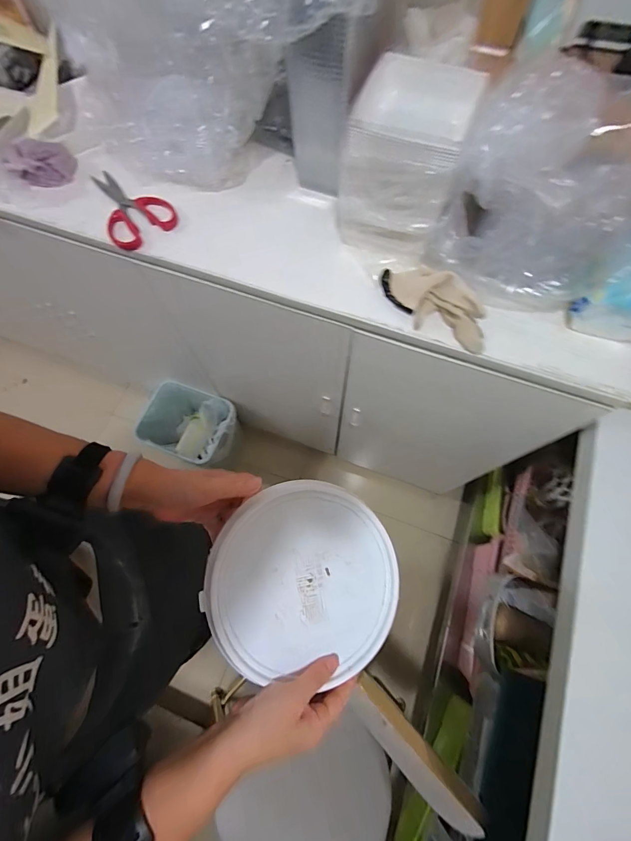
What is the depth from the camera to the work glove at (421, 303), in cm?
48.6
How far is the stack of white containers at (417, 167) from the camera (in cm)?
48.8
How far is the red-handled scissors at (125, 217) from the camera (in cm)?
59.1
